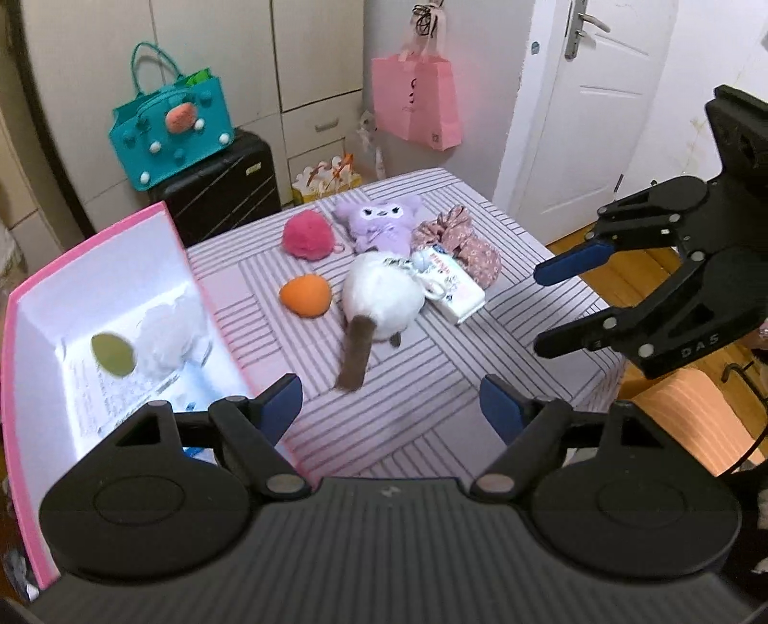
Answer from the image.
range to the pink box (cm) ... 31
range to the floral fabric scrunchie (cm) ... 39
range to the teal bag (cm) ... 65
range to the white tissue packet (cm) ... 35
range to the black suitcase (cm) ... 83
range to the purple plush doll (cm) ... 39
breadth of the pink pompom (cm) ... 6
